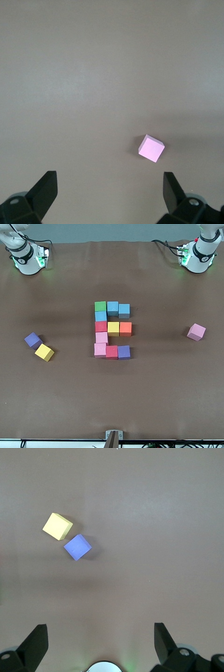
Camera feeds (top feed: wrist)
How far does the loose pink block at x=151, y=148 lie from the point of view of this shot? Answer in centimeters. I'd estimate 57.1 centimeters.
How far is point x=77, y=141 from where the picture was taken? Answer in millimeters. About 655 millimeters.
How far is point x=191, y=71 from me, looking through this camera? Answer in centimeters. Point x=191, y=71 sits about 60.1 centimeters away.
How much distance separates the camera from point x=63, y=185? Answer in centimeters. 67.2 centimeters.
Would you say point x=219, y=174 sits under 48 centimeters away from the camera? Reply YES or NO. NO.
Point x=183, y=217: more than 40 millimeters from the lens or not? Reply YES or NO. YES.
